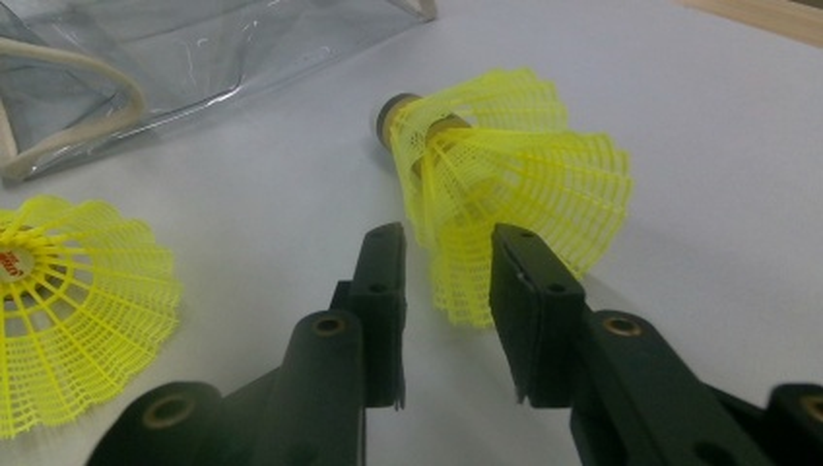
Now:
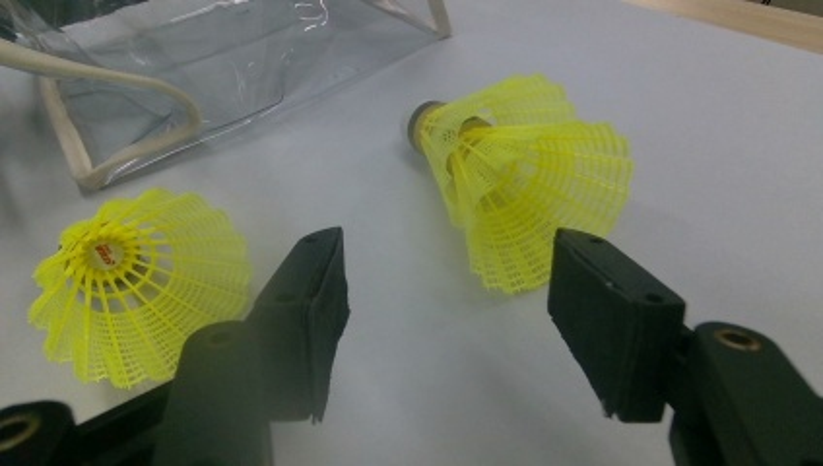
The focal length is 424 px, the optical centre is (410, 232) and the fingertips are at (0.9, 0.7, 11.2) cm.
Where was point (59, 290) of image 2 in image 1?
out of view
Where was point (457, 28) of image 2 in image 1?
[444, 9]
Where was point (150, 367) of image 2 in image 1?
[46, 408]
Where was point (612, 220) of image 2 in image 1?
[605, 243]
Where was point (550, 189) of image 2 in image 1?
[535, 202]
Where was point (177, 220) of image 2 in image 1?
[91, 228]
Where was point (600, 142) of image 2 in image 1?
[595, 155]
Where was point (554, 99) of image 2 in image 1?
[543, 99]
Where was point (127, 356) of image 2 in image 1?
[18, 393]
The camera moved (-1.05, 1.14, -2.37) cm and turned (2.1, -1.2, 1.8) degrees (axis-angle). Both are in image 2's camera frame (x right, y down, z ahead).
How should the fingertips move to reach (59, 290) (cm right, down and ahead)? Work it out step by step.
Match in image 1: out of view, so can't triangulate
Depth by eye ≈ 12.6 cm
Right of the camera ≈ -10.6 cm
Down from the camera ≈ 1.8 cm
Offset = (right, down, depth) - fingertips = (-10.6, 1.8, 12.6) - (0.9, 0.7, 11.2) = (-11.5, 1.1, 1.4) cm
Would the fingertips close on that exact spot? no
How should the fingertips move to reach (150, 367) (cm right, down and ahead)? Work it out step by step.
Match in image 1: (46, 408)
Lens distortion: small
Without the rotation = (46, 408) rotated by (-2.1, 1.2, -1.8) degrees = (61, 435)
Shift in x = 61 - 150 = -89 px
Pixels from centre = 61 - 410 = -349 px
Depth = (focal length * move right - pixels from centre * move ahead) / shift = (424 * (-1.05) - (-349) * (-2.37)) / (-89) = (-445.2 - 827.13) / (-89) = -1272.33 / (-89) = 14.3 cm
Right of the camera = (x - centre x) * depth / focal length = (150 - 410) * 14.3 / 424 = -8.8 cm
Down from the camera = (y - centre y) * depth / focal length = (367 - 232) * 14.3 / 424 = 4.6 cm
Offset = (right, down, depth) - fingertips = (-8.8, 4.6, 14.3) - (0.9, 0.7, 11.2) = (-9.7, 3.9, 3.1) cm
Would the fingertips close on that exact spot? no
